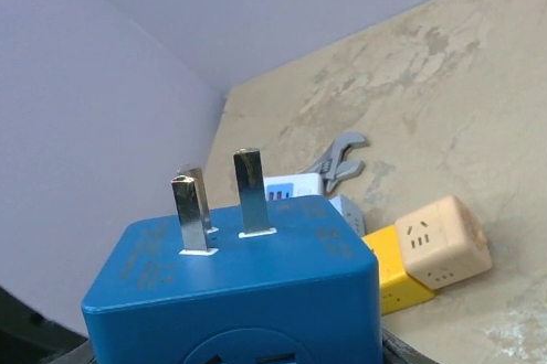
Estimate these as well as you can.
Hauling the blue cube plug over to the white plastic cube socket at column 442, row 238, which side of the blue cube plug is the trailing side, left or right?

Left

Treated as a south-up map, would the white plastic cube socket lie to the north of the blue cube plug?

No

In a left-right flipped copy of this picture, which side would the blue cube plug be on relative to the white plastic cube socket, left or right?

Right

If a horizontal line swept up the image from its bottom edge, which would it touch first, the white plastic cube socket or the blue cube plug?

The blue cube plug

